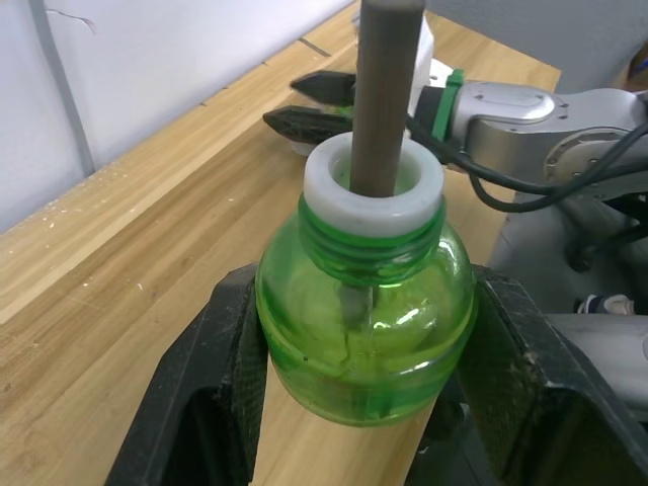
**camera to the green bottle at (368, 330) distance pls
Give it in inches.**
Roughly 2.5 inches

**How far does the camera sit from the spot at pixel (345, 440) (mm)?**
Roughly 225 millimeters

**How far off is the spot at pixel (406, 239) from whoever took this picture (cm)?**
Roughly 6.1 centimeters

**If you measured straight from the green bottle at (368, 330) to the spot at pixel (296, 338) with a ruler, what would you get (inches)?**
Roughly 0.5 inches

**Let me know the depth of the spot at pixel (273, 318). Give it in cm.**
Roughly 7.1 centimeters

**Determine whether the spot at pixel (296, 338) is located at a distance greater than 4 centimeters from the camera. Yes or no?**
Yes

